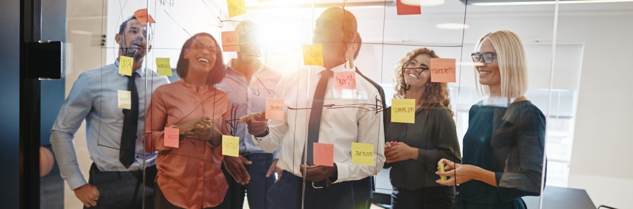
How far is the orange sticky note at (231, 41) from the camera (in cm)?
171.2
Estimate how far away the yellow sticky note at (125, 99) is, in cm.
196.5
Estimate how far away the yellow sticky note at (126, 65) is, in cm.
195.4
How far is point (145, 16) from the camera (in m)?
1.895
